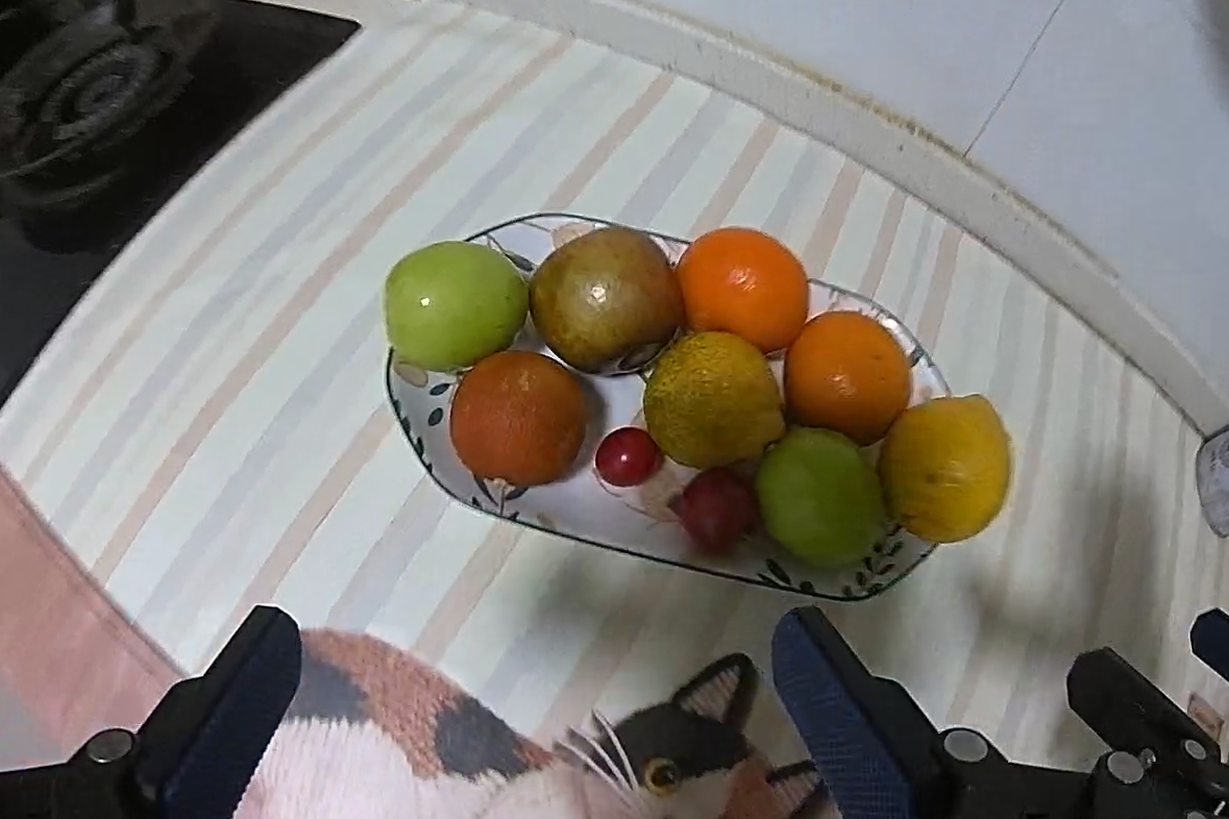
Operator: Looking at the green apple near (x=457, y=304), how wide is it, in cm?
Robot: Probably around 6.0 cm.
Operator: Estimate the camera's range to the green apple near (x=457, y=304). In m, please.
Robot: Approximately 0.250 m.
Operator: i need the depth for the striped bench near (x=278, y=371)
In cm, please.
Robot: Somewhere near 31.1 cm.
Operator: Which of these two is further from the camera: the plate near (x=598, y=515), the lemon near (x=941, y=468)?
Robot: The plate is deeper.
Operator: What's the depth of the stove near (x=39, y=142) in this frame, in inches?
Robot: 13.9 in from the camera.
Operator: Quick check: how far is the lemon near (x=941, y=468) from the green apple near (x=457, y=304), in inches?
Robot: Straight line: 8.1 in.
